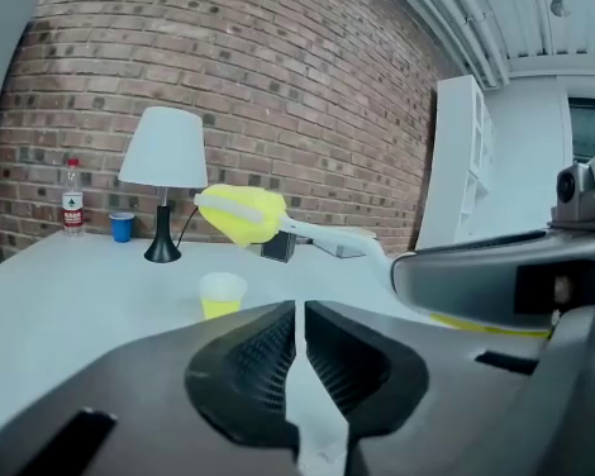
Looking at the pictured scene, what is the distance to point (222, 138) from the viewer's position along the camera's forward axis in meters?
0.539

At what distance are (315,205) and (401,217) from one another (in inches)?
26.67

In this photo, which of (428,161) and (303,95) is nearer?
(303,95)

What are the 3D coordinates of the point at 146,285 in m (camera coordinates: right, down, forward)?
(-0.299, 0.104, 0.329)

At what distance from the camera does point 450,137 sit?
0.914 m

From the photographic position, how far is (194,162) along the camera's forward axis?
14.60 inches

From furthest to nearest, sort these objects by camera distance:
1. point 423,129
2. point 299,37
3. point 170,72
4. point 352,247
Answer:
point 423,129 > point 299,37 > point 170,72 > point 352,247

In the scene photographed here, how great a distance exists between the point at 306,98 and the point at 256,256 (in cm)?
61.5

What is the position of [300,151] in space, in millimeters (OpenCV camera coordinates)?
(12, -329, 679)

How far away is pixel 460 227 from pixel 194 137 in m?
1.415

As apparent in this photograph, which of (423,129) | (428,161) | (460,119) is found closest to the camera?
(460,119)

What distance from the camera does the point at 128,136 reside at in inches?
15.94

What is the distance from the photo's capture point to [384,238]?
42.93 inches

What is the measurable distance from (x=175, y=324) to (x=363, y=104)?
1.036 meters

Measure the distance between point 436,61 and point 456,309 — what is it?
195.6 centimetres

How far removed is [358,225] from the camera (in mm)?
952

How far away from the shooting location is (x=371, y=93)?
0.744m

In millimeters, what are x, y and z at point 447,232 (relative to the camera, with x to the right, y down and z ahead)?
(915, -6, 1001)

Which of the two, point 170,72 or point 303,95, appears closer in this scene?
point 170,72

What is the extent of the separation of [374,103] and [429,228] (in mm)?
847

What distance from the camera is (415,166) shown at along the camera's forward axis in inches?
42.11

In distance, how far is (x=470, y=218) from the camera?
107.2cm

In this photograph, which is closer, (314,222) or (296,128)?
(296,128)
